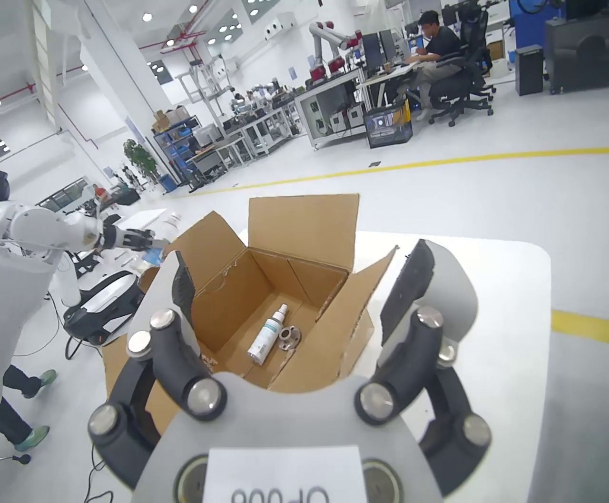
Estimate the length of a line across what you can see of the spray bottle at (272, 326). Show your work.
Actual size ≈ 13.7 cm
Opposite edges: (253, 360), (286, 304)
Apparent size = sqrt((286 - 253)^2 + (360 - 304)^2) = 65 px
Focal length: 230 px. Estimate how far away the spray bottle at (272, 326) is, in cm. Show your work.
Distance = focal length * actual size / apparent size = 230 * 13.7 / 65 = 48.5 cm
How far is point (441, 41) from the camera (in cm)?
243.3
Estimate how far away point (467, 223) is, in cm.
132.3
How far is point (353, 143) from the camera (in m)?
3.36
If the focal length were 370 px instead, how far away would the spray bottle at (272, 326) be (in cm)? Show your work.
Distance = focal length * actual size / apparent size = 370 * 13.7 / 65 = 78.0 cm
